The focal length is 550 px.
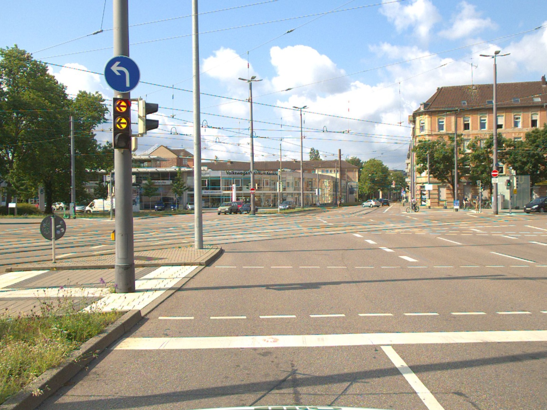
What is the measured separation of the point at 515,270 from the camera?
13235 millimetres

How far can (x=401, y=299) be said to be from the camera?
8.93 metres

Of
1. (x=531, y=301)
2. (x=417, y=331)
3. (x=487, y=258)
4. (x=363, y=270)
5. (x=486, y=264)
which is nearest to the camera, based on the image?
(x=417, y=331)

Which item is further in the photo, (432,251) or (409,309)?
(432,251)

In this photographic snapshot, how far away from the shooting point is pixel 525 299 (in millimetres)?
9044

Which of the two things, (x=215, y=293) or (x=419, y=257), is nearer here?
(x=215, y=293)

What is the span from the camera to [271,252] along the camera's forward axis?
17.4 m

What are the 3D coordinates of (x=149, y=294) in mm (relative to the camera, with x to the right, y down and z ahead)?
(-2089, 1437, 9320)

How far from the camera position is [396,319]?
24.2ft

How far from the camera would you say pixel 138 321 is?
7035mm

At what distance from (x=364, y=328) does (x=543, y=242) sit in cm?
1774

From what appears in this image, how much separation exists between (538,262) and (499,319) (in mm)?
8581

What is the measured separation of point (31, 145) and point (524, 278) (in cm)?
6196

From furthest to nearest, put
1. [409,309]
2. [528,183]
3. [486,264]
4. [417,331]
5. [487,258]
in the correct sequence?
[528,183] > [487,258] > [486,264] > [409,309] > [417,331]

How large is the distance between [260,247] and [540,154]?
71343 millimetres

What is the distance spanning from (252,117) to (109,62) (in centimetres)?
4948

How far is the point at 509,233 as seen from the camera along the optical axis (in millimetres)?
26081

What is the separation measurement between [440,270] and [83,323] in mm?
9212

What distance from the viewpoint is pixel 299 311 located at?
7.94 meters

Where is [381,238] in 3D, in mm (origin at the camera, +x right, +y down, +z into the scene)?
(4494, 1342, 22957)

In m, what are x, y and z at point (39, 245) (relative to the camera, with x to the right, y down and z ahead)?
(-8.69, 1.45, 20.40)

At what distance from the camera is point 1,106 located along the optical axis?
2395 inches

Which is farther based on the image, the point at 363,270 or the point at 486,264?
the point at 486,264
